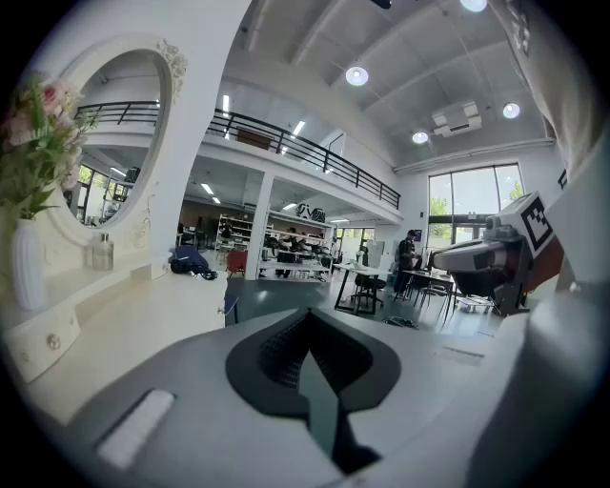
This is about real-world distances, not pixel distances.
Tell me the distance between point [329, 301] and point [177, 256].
Roughly 2.40 m.
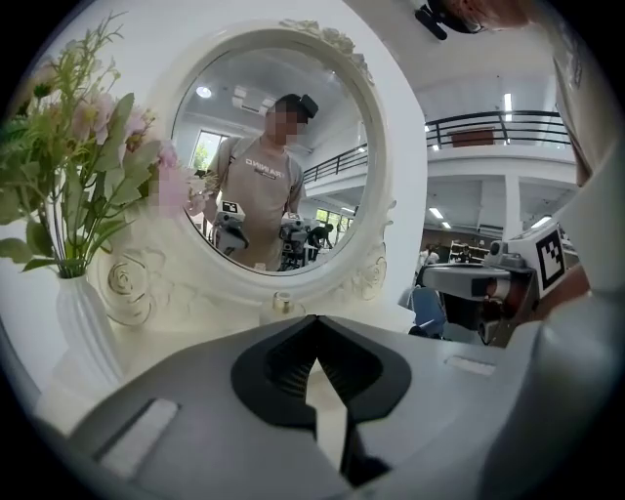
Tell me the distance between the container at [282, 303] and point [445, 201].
Roughly 4.63 m.
